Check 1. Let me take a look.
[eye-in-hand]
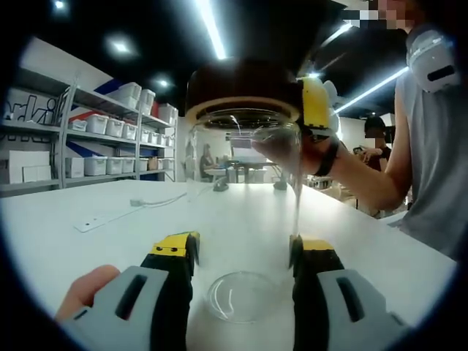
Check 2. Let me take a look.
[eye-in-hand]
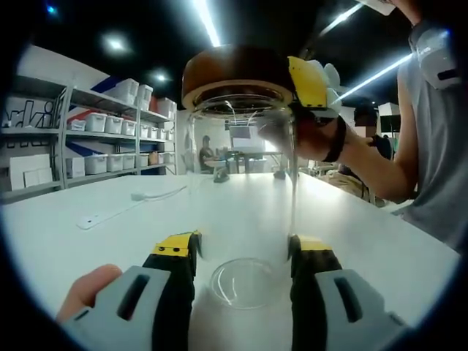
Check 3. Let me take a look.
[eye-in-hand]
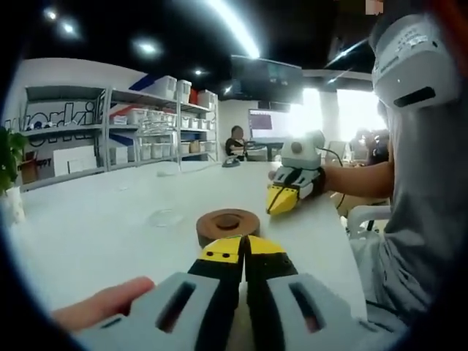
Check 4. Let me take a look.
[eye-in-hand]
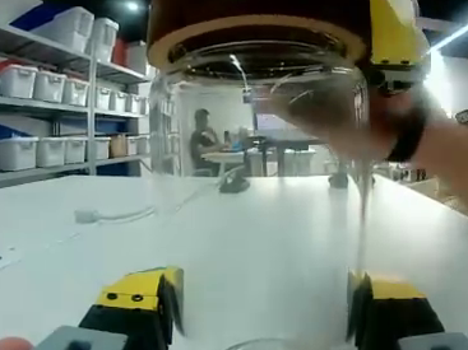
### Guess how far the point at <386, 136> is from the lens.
It's about 19.5 cm away.

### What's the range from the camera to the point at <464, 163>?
About 16.9 cm from the camera.

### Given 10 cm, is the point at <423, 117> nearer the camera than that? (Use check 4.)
Nope.

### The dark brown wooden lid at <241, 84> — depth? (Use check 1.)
7.4 cm from the camera.

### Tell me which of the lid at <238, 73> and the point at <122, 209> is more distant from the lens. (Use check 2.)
The point at <122, 209>, it's more distant.

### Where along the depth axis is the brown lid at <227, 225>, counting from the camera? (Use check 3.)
17.1 cm, roughly.

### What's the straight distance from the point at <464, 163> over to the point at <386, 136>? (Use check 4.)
About 8.0 cm apart.

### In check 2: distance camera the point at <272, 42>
Around 211.5 cm.

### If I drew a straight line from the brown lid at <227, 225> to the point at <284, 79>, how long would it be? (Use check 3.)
approx 117.2 cm

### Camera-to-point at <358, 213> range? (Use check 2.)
Depth: 22.8 cm.

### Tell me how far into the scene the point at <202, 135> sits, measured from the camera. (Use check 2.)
Roughly 8.8 cm from the viewpoint.

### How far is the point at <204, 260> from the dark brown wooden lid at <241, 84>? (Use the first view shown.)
About 11.3 cm, straight-line.

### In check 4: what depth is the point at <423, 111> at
Looks like 17.9 cm.

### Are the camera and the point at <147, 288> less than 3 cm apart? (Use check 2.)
Nope.

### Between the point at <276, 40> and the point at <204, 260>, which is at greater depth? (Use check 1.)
That would be the point at <276, 40>.

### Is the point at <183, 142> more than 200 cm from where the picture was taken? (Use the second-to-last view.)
Yep.

